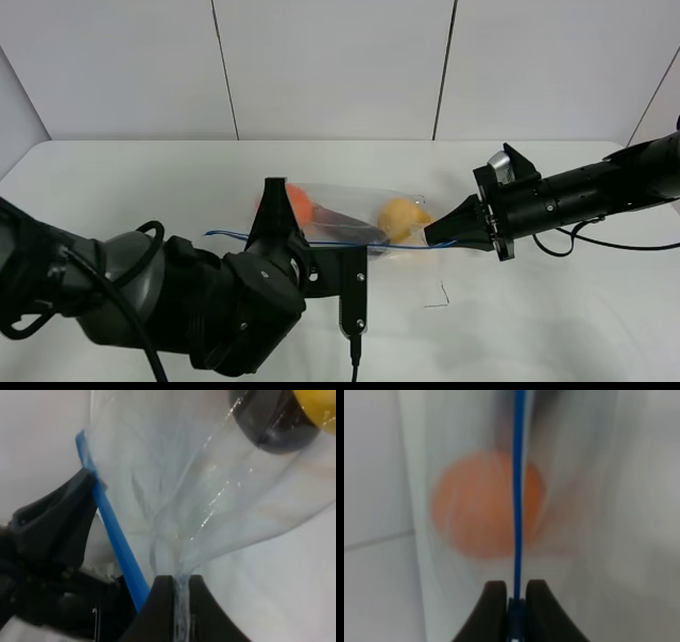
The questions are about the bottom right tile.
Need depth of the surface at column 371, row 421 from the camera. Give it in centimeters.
About 34.5 cm.
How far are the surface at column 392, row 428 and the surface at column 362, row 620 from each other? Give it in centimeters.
They're about 28.5 cm apart.
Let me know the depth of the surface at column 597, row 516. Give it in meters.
0.218 m, roughly.
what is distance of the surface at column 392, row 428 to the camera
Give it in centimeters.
35.7 cm or so.
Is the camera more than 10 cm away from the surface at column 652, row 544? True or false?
True.
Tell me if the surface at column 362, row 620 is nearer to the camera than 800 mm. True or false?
True.
